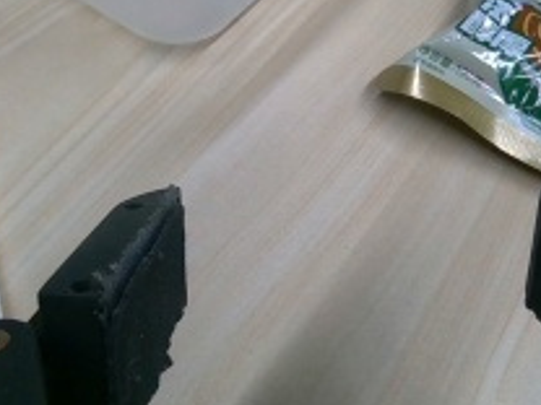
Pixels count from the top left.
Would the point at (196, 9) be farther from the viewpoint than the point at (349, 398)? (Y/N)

Y.

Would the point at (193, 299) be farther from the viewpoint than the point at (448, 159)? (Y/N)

N.

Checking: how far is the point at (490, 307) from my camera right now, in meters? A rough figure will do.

About 0.16 metres.

